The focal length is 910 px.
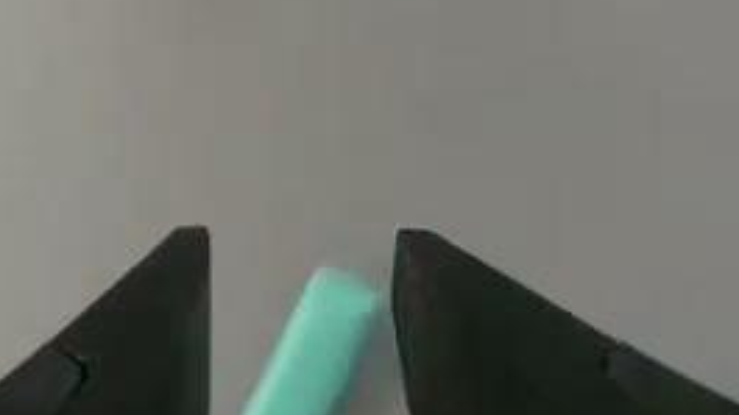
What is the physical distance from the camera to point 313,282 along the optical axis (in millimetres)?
235

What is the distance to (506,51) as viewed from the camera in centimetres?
25.0

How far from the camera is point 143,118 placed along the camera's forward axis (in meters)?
0.26

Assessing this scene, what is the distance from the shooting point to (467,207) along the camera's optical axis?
24.1 cm

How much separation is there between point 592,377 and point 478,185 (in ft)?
0.56

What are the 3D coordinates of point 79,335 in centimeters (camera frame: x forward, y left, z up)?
(7.4, 2.4, -1.1)

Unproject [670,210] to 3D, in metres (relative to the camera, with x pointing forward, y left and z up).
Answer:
(0.234, -0.071, 0.000)

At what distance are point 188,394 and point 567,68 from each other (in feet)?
0.62

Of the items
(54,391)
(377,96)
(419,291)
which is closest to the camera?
(54,391)

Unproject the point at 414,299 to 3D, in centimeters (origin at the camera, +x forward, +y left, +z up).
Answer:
(10.1, -0.4, -1.0)

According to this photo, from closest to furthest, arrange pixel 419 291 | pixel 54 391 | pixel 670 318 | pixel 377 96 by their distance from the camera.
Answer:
pixel 54 391
pixel 419 291
pixel 670 318
pixel 377 96

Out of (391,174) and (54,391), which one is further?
(391,174)

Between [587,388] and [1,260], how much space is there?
221 mm

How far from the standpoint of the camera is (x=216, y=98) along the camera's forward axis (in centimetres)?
25.8

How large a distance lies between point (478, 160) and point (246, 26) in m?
0.08

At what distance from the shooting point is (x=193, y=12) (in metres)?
0.27

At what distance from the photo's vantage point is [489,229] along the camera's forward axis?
0.24 metres

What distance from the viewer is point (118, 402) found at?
0.06m

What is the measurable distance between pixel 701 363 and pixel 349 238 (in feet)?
0.28

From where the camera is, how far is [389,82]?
0.25 meters

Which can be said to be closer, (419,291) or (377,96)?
(419,291)
